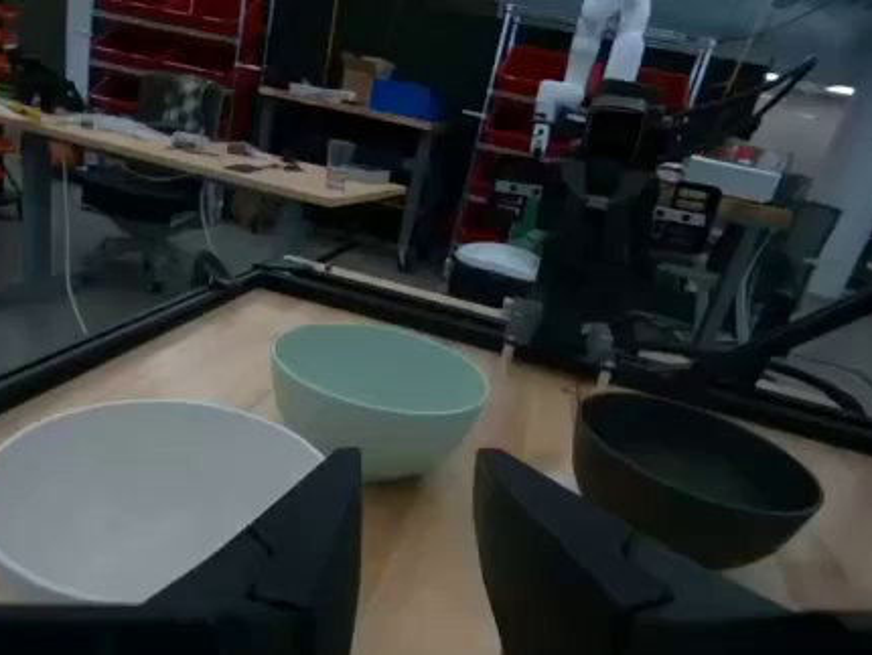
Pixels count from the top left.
Is the black bowl seen at (727, 479) positioned to the left or right of the gripper in this frame?
Answer:
Right
Is the mint green round bowl seen at (357, 408) positioned to the left or right of the gripper in this frame?
Answer:
Left
Along the gripper's forward direction, how far do the fingertips have left to the black bowl seen at (727, 479)?
Answer:
Approximately 31.2 cm
Along the direction of approach, how far does the mint green round bowl seen at (357, 408) lie ahead of the tips?
Answer:
Approximately 25.7 cm
